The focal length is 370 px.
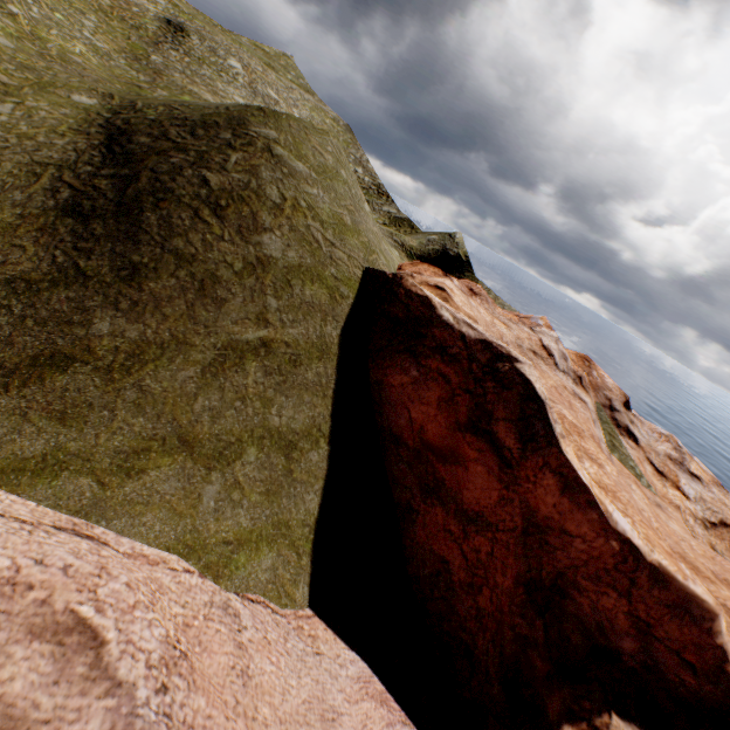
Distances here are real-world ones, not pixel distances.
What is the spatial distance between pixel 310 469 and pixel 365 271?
1106 cm

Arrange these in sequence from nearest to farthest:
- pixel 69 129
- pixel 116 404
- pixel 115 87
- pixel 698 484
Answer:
pixel 116 404 < pixel 69 129 < pixel 115 87 < pixel 698 484

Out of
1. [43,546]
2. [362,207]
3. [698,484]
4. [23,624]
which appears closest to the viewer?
[23,624]

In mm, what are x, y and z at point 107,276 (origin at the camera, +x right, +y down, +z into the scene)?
(-9369, -3221, 13494)

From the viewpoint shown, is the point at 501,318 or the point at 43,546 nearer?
the point at 43,546

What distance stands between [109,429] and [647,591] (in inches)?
803

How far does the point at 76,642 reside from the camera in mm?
7830

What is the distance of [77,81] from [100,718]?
96.0ft

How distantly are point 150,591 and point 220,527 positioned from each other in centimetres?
279

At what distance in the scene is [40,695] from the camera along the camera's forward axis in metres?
7.02

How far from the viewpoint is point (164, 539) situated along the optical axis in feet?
36.8

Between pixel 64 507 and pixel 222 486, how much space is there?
4289mm

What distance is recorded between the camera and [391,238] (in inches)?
1410

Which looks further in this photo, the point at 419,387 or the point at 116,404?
the point at 419,387

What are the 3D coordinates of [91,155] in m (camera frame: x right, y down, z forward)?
(-12.07, -9.30, 16.37)

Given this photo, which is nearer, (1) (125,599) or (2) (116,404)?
(1) (125,599)

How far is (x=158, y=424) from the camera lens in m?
12.4

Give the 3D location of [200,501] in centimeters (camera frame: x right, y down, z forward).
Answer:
(-540, 447, 1230)

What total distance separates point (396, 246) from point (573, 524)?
2789 centimetres

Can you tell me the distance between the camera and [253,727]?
30.4 ft

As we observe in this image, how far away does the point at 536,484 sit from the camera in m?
15.0

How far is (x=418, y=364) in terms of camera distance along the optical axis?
17962mm

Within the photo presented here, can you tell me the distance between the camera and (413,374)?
1784 cm
